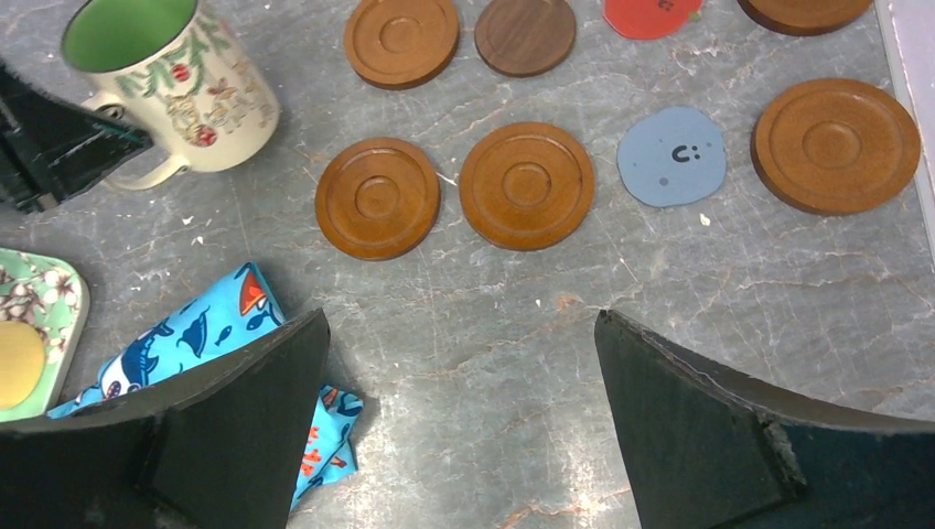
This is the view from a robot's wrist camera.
Question: In this wrist-cam shot, is the ringed brown coaster at <378, 193> on the left or the right side of the fingers?
Answer: Left

Question: is the gripper right of the beige mug
Reply YES or NO.
Answer: YES

Question: Sideways adjustment for the blue-grey coaster at <670, 153>? Measure in centimetres.
Answer: 16.7 cm right

Question: Teleop check — nudging the hand 39 cm forward, would it still be short of the beige mug? Reply YES or NO.
Answer: NO

